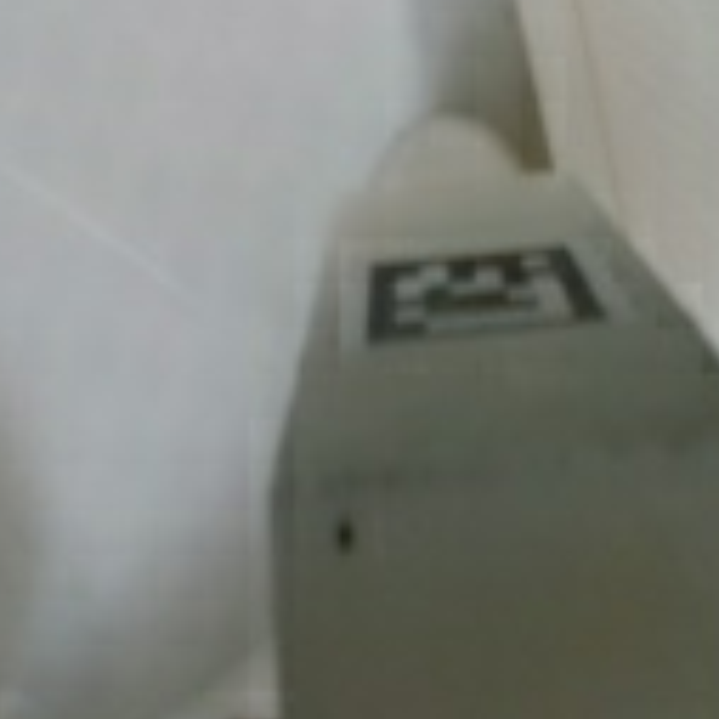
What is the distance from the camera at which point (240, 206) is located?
0.146 meters

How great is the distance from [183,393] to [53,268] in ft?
0.077

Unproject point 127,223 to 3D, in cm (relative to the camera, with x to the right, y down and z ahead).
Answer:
(-3.7, -1.2, 14.8)

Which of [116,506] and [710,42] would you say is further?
[116,506]

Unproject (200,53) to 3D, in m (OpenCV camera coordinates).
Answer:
(-0.025, -0.027, 0.143)

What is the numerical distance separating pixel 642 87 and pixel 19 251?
0.327ft

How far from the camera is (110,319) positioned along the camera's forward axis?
5.94 inches

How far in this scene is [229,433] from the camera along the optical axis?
0.151m

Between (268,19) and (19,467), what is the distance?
6.0 centimetres

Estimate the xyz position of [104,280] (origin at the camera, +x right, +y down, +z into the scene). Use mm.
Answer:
(-41, -7, 150)

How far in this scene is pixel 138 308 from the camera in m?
0.150

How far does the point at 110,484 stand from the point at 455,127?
6.7 centimetres

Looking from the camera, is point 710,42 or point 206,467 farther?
point 206,467

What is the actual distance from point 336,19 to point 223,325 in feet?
0.111

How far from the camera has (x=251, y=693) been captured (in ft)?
0.516

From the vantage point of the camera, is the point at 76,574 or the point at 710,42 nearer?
the point at 710,42

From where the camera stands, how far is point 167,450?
15.3cm

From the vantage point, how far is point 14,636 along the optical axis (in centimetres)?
16.1

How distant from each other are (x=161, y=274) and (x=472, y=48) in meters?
0.055

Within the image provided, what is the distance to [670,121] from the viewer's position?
0.112 metres

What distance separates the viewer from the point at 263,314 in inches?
5.83
